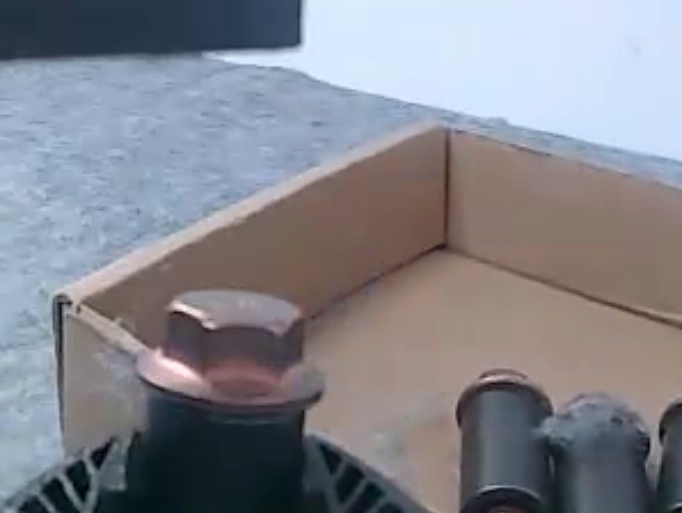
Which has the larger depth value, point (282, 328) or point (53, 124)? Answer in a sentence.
Point (53, 124) is further away.
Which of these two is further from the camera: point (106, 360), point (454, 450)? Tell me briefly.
Point (454, 450).
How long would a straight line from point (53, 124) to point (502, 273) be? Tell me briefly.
Around 19.5 cm.
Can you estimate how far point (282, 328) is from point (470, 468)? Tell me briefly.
Around 11.1 cm.
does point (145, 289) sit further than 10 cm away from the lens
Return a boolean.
true
